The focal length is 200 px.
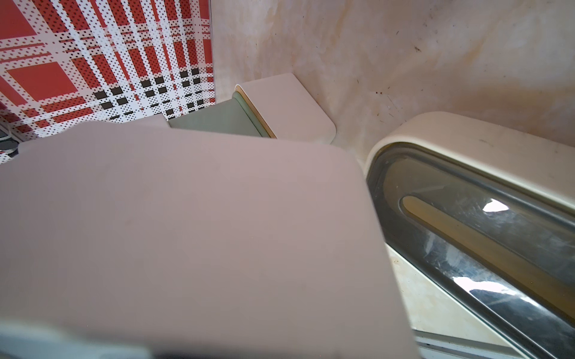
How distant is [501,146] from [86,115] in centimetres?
75.2

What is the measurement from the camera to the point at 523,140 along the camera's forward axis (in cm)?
13.4

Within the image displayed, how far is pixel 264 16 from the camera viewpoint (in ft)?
1.056

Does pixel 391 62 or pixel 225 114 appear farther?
pixel 225 114

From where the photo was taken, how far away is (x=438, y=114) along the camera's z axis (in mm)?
171

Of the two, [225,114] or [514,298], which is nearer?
[514,298]

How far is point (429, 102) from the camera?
0.630ft

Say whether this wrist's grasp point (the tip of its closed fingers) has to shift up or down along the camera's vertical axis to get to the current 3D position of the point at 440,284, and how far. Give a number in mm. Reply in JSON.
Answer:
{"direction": "down", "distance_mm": 40}

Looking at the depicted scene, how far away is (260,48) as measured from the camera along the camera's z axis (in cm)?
36.2

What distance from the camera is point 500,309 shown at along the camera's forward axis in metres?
0.150

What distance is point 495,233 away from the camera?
5.31 inches

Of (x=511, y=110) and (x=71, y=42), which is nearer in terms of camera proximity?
(x=511, y=110)

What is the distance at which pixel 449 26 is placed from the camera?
0.161 metres

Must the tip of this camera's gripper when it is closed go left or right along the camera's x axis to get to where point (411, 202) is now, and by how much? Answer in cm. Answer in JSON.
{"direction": "right", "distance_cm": 10.5}

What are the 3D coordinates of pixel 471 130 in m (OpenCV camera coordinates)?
(0.130, -0.030, 0.143)

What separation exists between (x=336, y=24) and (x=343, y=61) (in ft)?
0.124

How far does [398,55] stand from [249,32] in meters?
0.284

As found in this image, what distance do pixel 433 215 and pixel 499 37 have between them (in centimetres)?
12.8

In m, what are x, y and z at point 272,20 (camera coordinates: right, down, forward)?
(-0.027, -0.227, 0.312)

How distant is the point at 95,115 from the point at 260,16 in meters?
0.497

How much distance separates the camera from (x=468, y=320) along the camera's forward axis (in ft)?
0.825

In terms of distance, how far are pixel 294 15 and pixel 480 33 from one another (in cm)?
21.4

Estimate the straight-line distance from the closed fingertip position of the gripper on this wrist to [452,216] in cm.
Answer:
13.7

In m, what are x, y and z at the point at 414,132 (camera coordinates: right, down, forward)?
(0.092, -0.030, 0.148)

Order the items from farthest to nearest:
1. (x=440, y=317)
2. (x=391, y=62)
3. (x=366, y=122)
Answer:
(x=440, y=317)
(x=366, y=122)
(x=391, y=62)

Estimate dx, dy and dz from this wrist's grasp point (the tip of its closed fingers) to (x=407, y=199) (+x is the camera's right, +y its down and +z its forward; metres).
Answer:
(0.103, -0.032, 0.081)

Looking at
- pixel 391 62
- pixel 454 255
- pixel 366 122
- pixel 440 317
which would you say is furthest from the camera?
pixel 440 317
